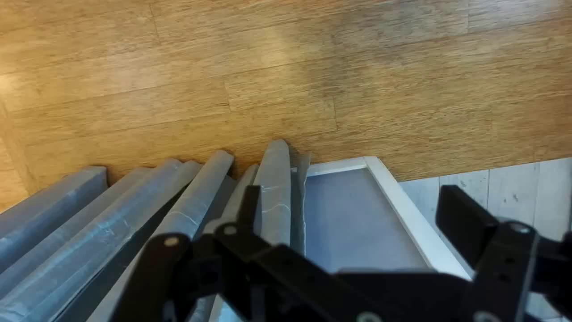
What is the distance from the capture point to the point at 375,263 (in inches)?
27.40

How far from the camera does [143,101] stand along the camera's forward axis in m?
1.243

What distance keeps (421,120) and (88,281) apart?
1147 millimetres

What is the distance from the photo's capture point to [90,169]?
1294 mm

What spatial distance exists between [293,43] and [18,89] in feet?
3.471

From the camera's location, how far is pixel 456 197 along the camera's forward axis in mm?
143

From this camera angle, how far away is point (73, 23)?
116.2cm

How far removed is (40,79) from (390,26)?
4.254 feet

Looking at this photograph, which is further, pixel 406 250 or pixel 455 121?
pixel 455 121

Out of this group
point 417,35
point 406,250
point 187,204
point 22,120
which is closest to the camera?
point 406,250

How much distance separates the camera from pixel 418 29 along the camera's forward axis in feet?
3.721

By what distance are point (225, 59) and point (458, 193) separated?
1152mm

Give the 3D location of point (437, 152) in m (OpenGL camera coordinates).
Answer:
(0.579, 0.041, -1.277)

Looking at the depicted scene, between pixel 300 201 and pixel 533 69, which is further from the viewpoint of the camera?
pixel 533 69

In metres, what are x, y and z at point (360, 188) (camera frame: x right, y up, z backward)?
(0.228, -0.082, -1.031)

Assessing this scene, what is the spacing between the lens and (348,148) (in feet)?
4.208

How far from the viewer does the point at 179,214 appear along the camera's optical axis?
31.89 inches

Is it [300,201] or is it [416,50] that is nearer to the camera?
[300,201]

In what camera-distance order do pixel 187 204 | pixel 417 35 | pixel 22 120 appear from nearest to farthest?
pixel 187 204 < pixel 417 35 < pixel 22 120

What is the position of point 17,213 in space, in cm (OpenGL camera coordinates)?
(-80.4, -14.9, -97.4)

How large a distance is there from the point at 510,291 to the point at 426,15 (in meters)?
1.242

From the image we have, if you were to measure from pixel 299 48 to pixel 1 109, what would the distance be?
3.864 ft

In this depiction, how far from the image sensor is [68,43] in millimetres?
1184
